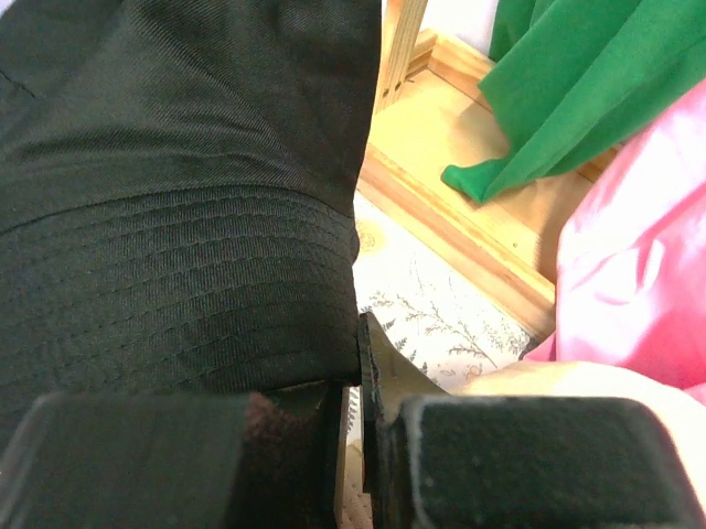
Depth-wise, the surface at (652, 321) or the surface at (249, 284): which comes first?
The surface at (249, 284).

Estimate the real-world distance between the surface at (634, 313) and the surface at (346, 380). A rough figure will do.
0.31 metres.

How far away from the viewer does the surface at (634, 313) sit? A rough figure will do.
0.32 metres.

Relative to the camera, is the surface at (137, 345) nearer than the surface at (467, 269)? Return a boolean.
True

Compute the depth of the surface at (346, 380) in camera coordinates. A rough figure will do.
0.10 metres.

